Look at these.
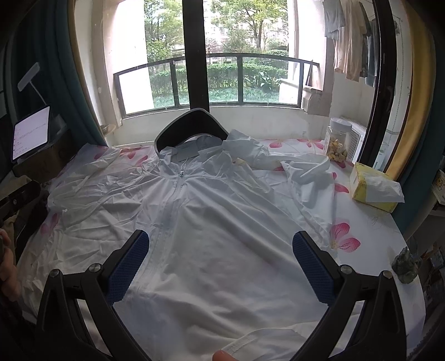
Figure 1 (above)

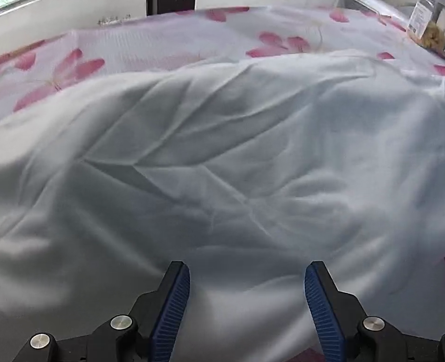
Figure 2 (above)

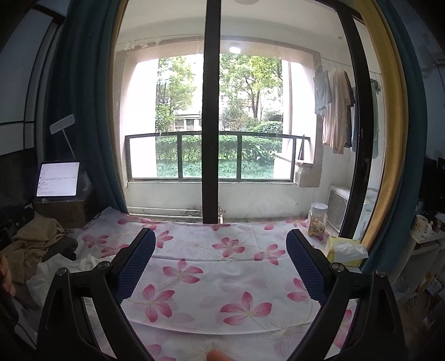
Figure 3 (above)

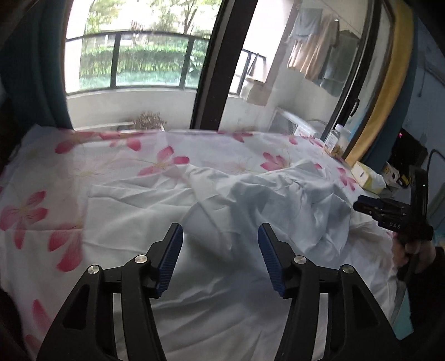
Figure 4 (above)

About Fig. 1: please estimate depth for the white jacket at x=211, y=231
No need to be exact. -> 26 cm
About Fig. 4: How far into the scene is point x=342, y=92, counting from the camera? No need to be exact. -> 70 cm
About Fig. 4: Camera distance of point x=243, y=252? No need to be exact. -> 16 cm
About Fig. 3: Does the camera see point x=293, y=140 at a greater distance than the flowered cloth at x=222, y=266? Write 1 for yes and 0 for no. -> 1
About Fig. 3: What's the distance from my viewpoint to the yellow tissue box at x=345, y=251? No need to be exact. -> 35 cm
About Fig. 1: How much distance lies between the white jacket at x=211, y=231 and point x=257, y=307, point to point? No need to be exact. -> 14 cm
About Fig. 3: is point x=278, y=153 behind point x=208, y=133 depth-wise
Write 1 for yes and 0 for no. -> 1
